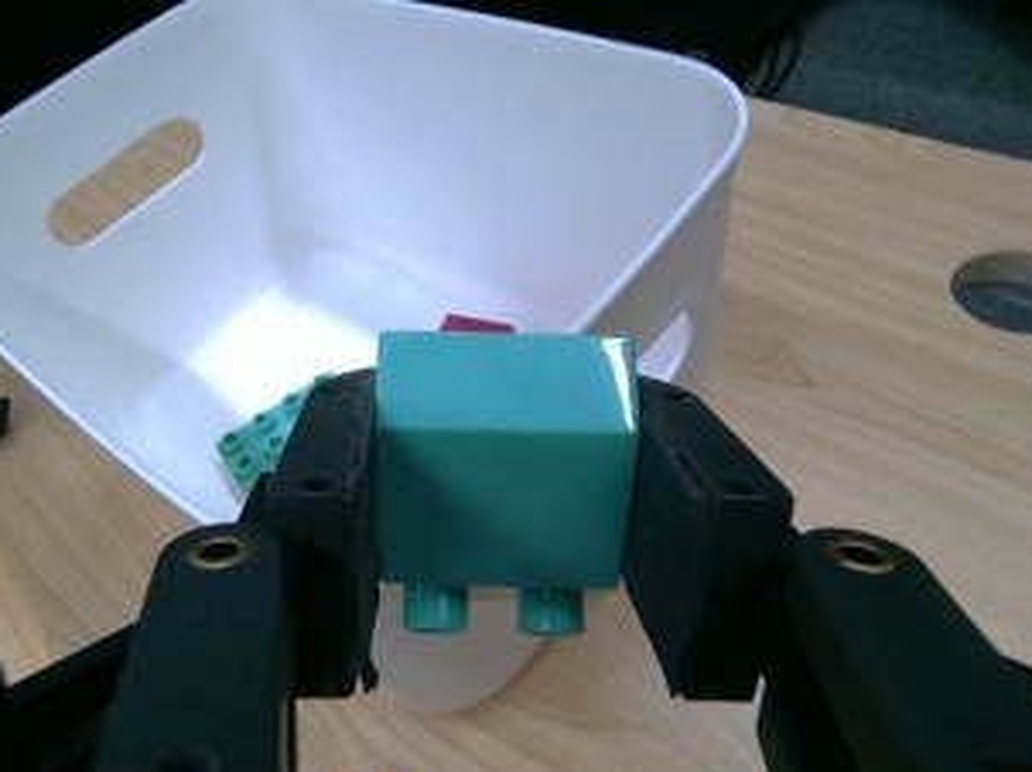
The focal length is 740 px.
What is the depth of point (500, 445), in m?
0.095
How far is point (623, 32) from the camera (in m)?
1.528
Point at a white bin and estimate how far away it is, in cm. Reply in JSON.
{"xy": [230, 206], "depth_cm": 37.2}
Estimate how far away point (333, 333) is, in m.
0.380
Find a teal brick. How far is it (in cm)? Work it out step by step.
Pixel: (500, 466)
Opposite edges: (507, 329), (507, 585)
Apparent span = 585 - 329 = 256 px
True span ~ 3.5 cm
Depth = focal length * true span / apparent span = 740 * 3.5 / 256 = 10.1 cm
